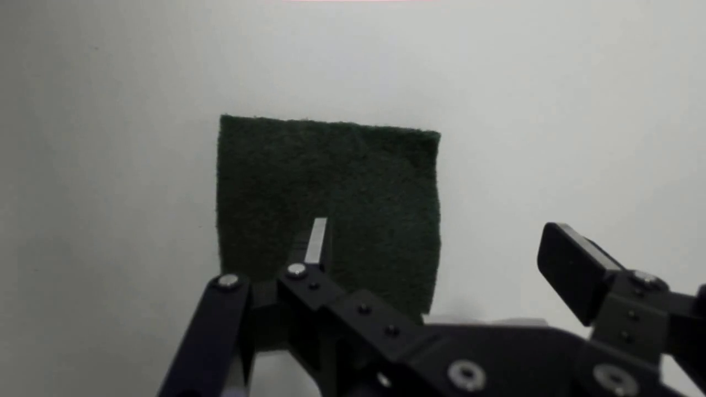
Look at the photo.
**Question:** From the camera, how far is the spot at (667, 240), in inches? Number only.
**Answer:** 9.5

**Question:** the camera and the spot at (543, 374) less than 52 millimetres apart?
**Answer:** No.

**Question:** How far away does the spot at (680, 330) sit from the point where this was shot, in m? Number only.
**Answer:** 0.105

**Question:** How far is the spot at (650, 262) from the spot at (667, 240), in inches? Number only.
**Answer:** 0.7

